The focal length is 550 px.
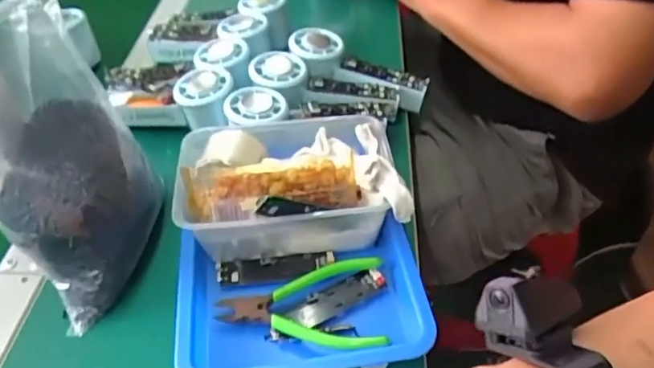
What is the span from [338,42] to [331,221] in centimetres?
24.8

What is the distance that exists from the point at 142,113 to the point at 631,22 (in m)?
0.47

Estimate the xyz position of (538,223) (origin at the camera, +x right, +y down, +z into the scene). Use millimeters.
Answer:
(286, 54, 737)

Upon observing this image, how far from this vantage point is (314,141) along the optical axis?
463mm

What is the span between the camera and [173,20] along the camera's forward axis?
25.66 inches

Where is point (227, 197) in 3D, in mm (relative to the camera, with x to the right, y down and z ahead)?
(-73, 10, 400)

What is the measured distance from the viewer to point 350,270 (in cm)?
41.6

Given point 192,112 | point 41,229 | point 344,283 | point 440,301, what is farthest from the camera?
point 440,301

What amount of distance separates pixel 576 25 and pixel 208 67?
356mm

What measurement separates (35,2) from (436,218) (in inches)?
19.87

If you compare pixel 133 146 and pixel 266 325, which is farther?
pixel 133 146

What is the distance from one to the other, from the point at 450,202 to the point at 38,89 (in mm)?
494

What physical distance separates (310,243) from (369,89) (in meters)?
0.20

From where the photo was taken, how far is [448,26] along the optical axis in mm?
649

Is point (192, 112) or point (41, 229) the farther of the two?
point (192, 112)

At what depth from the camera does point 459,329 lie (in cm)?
100.7

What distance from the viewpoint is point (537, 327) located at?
11.15 inches

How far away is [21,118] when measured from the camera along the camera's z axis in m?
0.41

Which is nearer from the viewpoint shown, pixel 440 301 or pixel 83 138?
pixel 83 138

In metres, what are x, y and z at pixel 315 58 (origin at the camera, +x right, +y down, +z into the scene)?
(-0.012, -0.128, 0.557)

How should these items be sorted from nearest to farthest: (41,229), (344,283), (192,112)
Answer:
1. (41,229)
2. (344,283)
3. (192,112)

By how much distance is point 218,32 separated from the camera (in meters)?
0.59

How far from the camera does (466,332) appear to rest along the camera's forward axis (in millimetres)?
1016
